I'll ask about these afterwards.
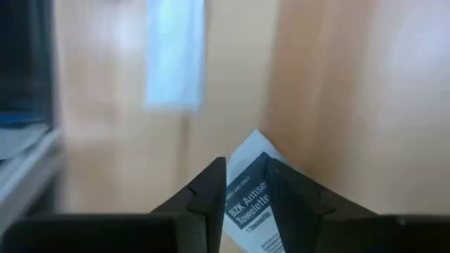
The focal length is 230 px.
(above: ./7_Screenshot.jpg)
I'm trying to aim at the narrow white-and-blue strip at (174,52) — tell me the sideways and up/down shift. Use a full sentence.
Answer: Before approaching the narrow white-and-blue strip at (174,52), the arm must first move 0.034 m to the left and 0.052 m up.
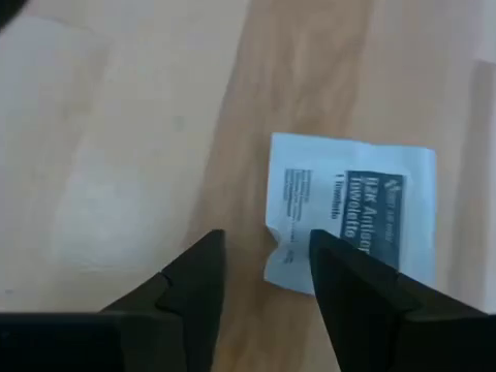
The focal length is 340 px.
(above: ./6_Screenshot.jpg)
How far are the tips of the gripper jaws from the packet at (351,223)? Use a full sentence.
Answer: The Euclidean distance from the gripper fingertips to the packet at (351,223) is 0.032 m.
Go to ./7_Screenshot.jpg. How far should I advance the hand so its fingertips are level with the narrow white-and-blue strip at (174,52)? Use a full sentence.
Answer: The forward offset of the narrow white-and-blue strip at (174,52) from the gripper's fingertips along the approach axis is 0.012 m.
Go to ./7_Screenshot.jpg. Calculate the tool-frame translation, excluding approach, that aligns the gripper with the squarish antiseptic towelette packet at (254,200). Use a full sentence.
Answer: Depth aside, aligning with the squarish antiseptic towelette packet at (254,200) needs a move of 0.003 m to the right and 0.012 m down.
